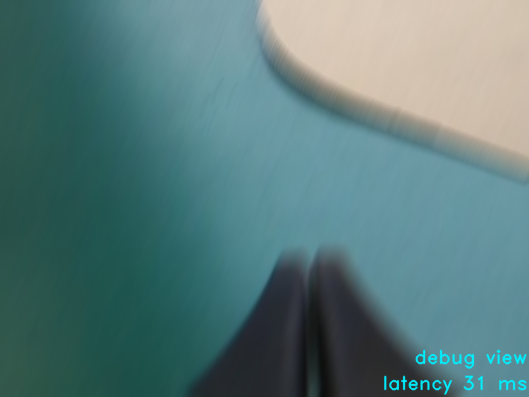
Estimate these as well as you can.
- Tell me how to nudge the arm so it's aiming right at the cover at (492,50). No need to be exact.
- 11 centimeters to the right and 1 centimeter up, then it's aligned.
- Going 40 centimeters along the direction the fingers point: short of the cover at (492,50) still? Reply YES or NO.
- NO.
